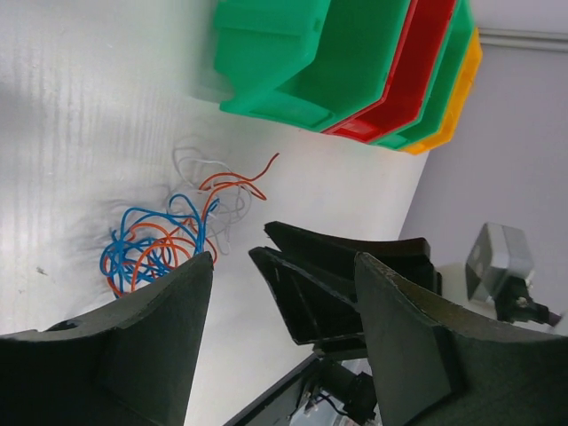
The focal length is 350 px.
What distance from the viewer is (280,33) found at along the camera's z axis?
191 mm

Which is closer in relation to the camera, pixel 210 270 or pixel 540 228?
pixel 210 270

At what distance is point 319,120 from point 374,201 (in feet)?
1.148

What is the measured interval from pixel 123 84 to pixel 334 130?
189 mm

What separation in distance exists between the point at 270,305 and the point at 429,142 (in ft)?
1.280

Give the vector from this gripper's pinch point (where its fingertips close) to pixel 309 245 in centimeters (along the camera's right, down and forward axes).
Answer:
(2.0, 0.4, 12.3)

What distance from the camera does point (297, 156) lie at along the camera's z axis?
0.362 metres

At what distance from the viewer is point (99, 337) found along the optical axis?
6.1 cm

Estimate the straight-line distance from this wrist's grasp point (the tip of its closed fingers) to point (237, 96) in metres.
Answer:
0.117

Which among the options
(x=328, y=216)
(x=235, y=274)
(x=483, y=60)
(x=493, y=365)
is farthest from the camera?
(x=483, y=60)

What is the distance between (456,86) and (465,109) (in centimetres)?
31.5

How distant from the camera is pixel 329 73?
293 mm

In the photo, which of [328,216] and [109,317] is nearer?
[109,317]

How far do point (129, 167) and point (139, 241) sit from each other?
0.173 feet

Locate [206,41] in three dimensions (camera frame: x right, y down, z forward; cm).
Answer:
(-5.1, -11.4, 22.2)

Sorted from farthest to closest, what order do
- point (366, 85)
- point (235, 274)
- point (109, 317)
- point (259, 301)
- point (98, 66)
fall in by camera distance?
point (259, 301)
point (235, 274)
point (366, 85)
point (98, 66)
point (109, 317)

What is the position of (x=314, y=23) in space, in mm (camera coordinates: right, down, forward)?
(15, -102, 181)

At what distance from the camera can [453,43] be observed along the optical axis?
45.1 centimetres

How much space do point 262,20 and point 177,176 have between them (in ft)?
0.373

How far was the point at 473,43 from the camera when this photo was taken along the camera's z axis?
1.604 feet

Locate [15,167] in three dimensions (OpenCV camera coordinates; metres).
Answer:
(-0.128, -0.024, 0.163)

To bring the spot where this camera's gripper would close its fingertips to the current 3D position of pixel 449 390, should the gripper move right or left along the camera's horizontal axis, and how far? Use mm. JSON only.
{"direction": "right", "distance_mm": 32}

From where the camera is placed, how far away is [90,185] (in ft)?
0.641

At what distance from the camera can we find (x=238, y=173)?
0.295 metres

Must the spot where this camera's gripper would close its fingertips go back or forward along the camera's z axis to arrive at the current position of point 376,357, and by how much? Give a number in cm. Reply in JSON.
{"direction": "back", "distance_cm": 3.6}

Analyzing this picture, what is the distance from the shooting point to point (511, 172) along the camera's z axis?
787 millimetres

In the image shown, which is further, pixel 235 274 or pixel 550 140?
pixel 550 140
